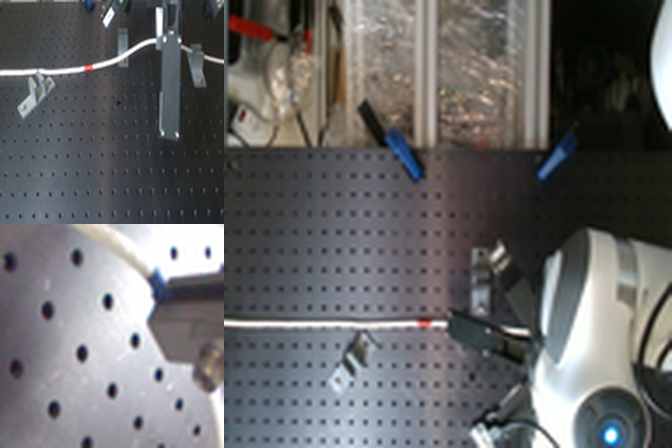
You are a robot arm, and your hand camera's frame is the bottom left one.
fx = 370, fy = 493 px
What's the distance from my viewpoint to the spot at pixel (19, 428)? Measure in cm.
15

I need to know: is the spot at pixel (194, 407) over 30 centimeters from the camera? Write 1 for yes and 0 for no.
0

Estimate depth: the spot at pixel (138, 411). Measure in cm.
19

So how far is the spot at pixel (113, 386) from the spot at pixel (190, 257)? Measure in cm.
8

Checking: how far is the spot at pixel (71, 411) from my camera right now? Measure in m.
0.16

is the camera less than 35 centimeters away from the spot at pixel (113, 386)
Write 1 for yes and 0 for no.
1

